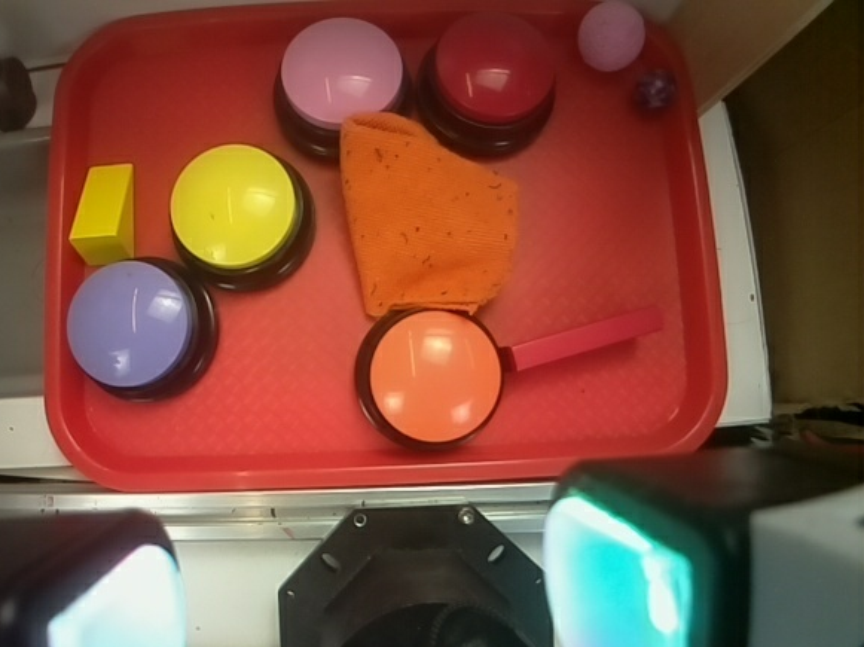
If this image were rotated a full 360 degrees, on which side of the pink ball located at (611, 36) would the pink button located at (341, 72) be, left or right?
A. left B. right
=> A. left
If the photo were rotated 90 degrees clockwise, which would be further right: the yellow wedge or the red button located at (494, 67)?
A. the red button B. the yellow wedge
=> A. the red button
Which horizontal direction in the image must a gripper holding the purple button located at (131, 322) go to deliver it to the red block located at (582, 341), right or left?
A. right B. left
=> A. right
If a divider were set up midway between the small dark purple ball located at (655, 89) and the yellow button located at (237, 207), which compartment would the small dark purple ball located at (655, 89) end up in, from the camera's view: right or left?
A. right B. left
=> A. right
With y measured upward from the image's bottom edge, is the y of the purple button located at (131, 322) less than the y of the red button located at (494, 67)?
A. yes B. no
=> A. yes
Someone behind the camera has a finger on the small dark purple ball located at (655, 89). Should I tell them to slide it left or right to reach the red button located at (494, 67)?
A. left B. right
=> A. left
